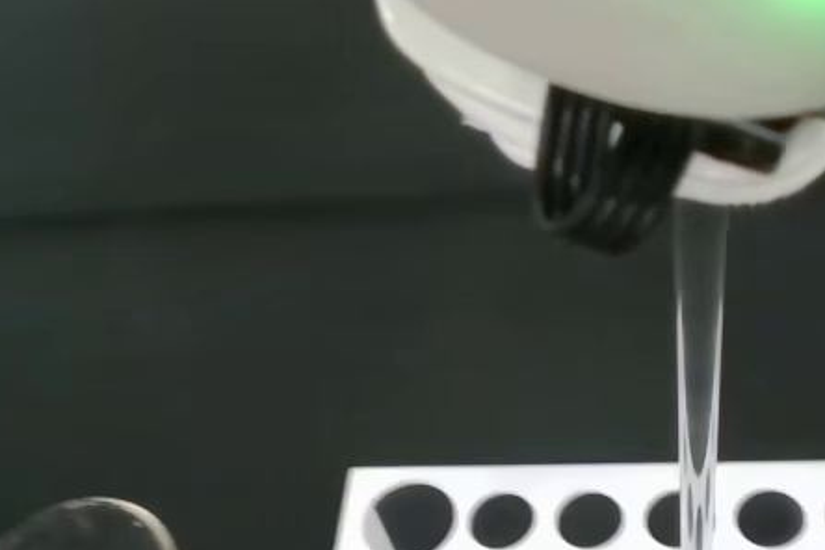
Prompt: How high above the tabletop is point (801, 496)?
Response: 8.9 centimeters

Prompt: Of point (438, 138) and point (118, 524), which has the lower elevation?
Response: Point (438, 138)

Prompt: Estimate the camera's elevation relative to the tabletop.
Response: 41.0 centimeters

